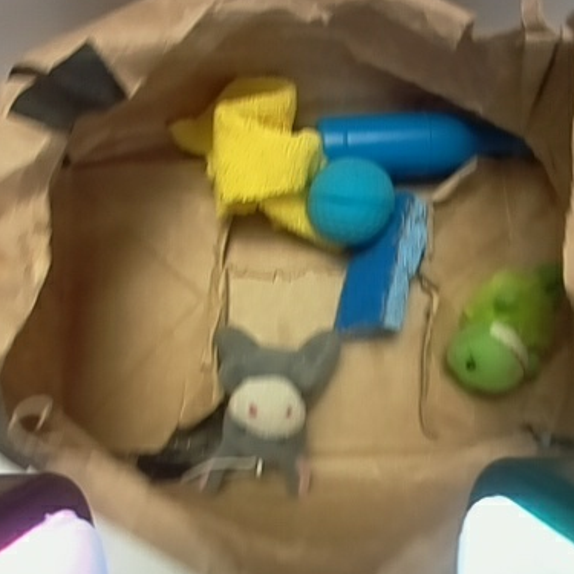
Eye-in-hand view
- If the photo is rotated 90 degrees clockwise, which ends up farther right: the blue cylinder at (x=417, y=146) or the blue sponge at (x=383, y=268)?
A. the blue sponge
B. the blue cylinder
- B
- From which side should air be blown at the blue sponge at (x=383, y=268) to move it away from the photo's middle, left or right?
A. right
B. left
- B
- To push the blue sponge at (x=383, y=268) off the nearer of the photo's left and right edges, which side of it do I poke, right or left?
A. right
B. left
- B
